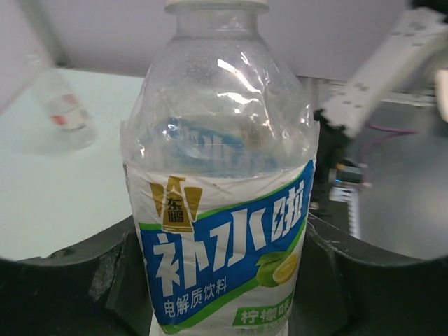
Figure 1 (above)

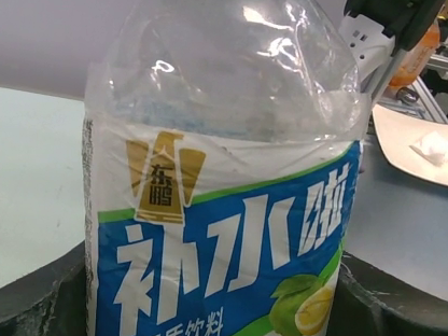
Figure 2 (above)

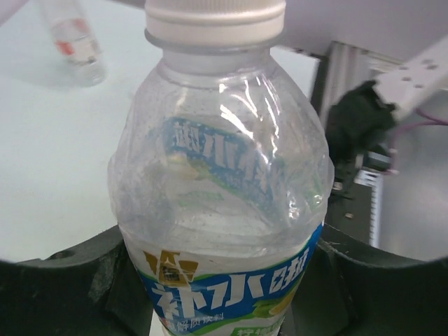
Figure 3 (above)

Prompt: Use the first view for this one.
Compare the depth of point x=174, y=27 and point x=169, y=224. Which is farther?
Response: point x=174, y=27

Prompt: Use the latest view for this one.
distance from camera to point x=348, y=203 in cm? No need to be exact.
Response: 48

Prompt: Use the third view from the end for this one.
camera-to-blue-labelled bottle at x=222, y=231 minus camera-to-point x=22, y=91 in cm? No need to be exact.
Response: -65

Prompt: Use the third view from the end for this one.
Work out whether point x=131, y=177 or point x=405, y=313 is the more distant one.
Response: point x=131, y=177

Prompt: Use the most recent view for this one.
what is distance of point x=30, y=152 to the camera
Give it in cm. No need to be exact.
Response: 47

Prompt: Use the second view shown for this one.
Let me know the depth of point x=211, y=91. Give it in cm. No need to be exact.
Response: 8

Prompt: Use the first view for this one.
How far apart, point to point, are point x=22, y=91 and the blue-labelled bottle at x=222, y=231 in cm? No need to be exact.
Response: 89

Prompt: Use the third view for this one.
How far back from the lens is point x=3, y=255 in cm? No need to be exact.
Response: 40

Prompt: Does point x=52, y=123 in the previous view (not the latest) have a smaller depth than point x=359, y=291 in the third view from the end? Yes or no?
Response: No.

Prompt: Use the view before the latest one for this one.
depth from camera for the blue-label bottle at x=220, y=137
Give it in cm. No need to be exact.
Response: 8

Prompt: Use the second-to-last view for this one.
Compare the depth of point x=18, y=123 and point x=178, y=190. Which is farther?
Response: point x=18, y=123

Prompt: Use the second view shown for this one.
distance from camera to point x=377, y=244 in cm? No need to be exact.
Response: 65

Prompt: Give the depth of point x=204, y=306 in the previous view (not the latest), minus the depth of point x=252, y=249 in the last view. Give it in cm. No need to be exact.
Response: 2

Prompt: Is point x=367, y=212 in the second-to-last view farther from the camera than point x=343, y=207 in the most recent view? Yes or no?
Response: Yes.

